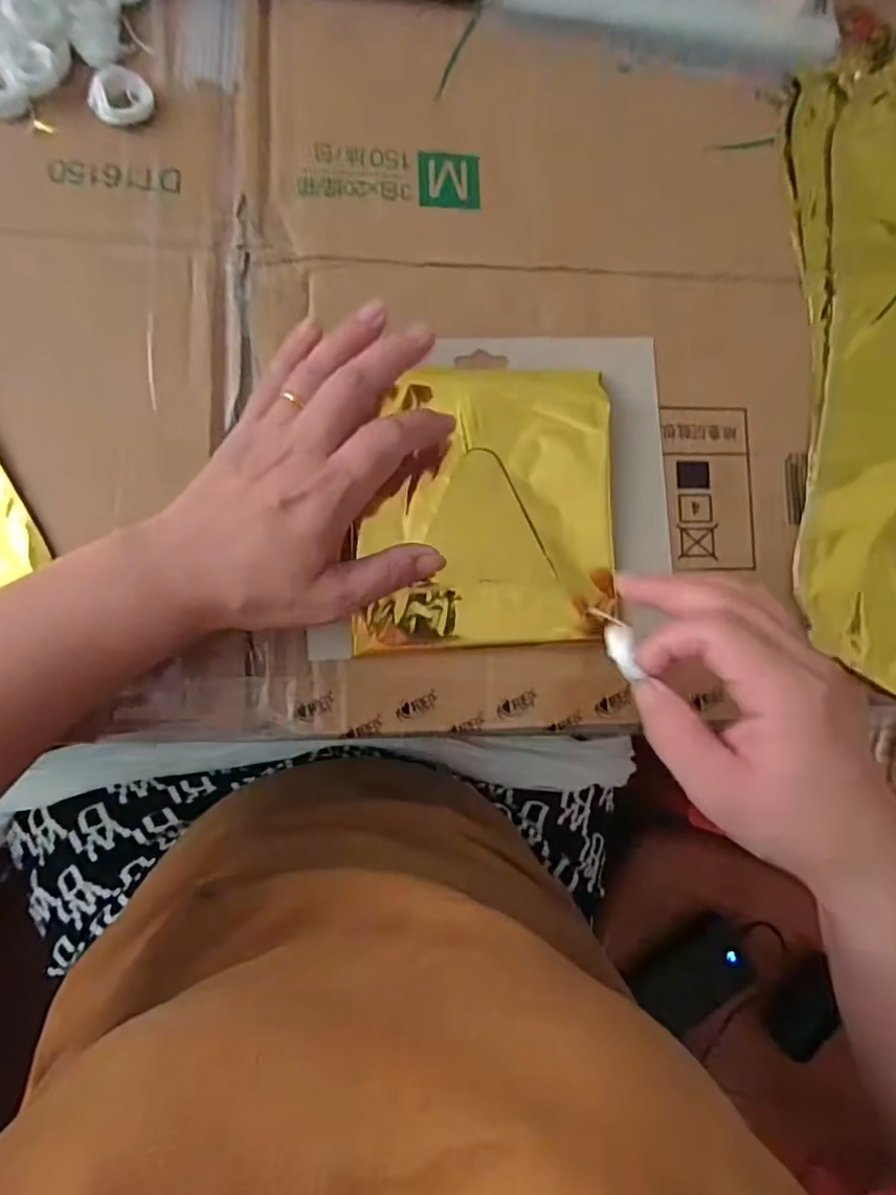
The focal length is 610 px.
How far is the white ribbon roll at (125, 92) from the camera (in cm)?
31.1
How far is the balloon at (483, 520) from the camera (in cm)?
31.0
